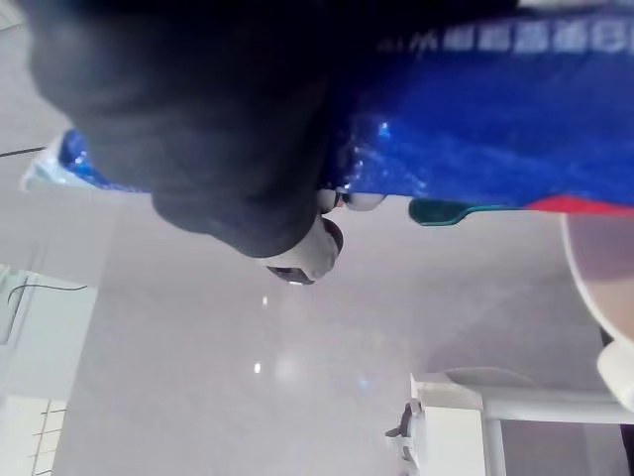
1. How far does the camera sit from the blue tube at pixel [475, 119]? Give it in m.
~0.067 m
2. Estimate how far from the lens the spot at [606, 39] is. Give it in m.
~0.051 m
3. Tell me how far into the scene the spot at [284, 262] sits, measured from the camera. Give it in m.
~0.095 m
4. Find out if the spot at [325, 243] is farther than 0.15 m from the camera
No
